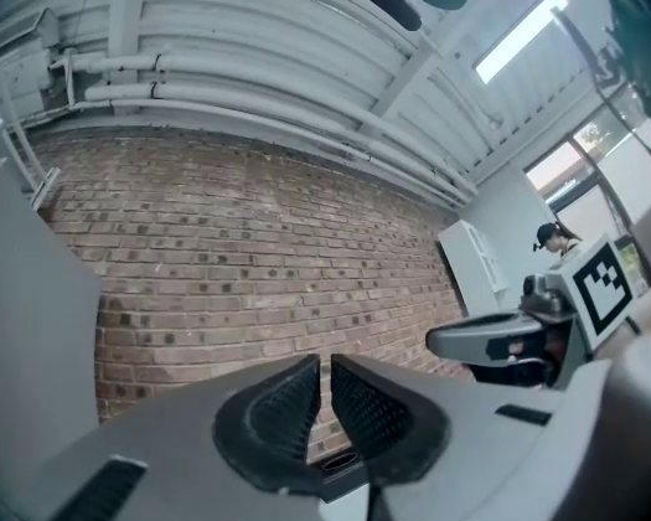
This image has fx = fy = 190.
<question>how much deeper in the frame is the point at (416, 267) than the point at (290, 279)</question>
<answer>~0.476 meters</answer>
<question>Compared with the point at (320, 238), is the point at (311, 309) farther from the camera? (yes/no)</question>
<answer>no</answer>
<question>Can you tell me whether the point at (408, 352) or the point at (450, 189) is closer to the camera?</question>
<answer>the point at (408, 352)</answer>
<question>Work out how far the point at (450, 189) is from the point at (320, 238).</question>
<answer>~1.871 meters</answer>
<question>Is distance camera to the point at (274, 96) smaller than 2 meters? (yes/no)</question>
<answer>yes</answer>
